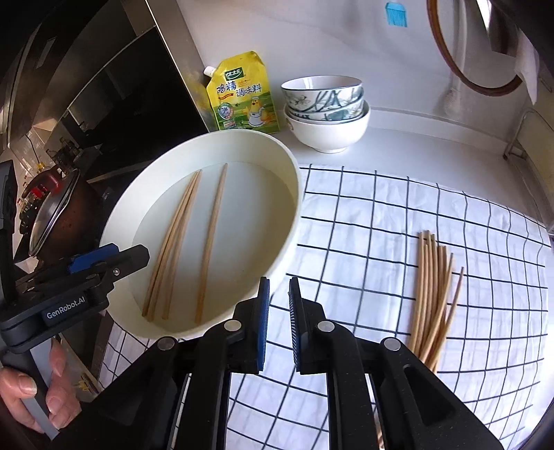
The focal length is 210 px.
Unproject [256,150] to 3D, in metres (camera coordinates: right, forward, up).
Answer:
(-0.030, 0.281, 0.120)

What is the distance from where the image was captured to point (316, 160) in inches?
12.92

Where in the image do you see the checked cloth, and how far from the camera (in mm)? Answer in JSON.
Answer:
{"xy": [381, 225], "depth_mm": 242}

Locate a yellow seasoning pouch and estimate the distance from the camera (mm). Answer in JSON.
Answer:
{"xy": [242, 97], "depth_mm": 342}

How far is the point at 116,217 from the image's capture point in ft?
0.855

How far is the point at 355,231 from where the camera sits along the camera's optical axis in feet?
0.808

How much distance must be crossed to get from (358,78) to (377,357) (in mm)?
403

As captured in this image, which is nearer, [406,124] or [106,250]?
[106,250]

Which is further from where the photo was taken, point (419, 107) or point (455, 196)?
point (419, 107)

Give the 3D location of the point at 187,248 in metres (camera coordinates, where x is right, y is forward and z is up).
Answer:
(-0.118, 0.258, -0.015)

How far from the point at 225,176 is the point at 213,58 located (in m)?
0.252

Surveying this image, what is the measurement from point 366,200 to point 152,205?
33.9 cm

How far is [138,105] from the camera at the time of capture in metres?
0.305

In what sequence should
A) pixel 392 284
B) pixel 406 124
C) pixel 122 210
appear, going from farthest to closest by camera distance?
pixel 406 124 → pixel 122 210 → pixel 392 284

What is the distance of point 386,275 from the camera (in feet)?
0.694

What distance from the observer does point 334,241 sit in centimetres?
24.6

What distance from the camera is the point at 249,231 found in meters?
0.250

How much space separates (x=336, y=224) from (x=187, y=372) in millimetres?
231

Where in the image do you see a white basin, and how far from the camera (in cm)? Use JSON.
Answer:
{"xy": [287, 194], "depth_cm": 26.6}

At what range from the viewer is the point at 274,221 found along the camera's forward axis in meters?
0.250
